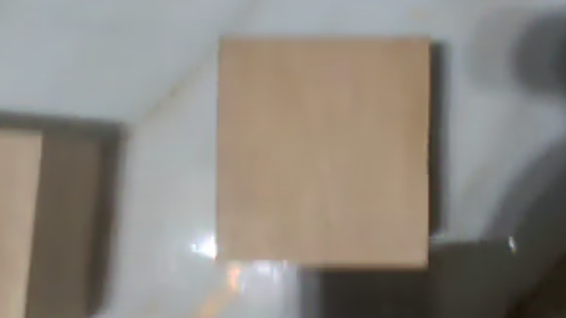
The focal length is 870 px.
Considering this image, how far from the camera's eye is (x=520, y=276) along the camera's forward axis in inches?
11.25

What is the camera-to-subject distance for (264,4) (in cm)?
29.6

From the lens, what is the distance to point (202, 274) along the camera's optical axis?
0.296 m

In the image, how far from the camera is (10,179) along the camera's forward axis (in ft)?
0.800

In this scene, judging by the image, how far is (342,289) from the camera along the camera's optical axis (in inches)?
11.48

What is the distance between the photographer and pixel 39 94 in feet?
0.995

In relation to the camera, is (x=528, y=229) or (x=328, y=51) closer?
(x=328, y=51)

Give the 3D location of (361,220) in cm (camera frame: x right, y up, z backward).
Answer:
(2.1, -1.6, -23.4)

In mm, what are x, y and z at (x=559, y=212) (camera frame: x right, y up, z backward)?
(91, -18, -285)

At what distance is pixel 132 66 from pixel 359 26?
0.078m

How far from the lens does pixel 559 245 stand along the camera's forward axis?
285 millimetres

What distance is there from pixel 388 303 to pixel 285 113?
8.8 centimetres

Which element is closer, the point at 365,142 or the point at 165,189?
the point at 365,142

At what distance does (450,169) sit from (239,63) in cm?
9.0

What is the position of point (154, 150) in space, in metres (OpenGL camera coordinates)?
(-0.043, 0.003, -0.299)

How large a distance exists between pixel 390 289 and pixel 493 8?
0.100 meters

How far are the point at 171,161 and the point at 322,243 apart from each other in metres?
0.082

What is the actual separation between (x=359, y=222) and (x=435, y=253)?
0.063m

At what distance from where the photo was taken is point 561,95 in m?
0.286

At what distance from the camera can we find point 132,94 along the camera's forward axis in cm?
30.0
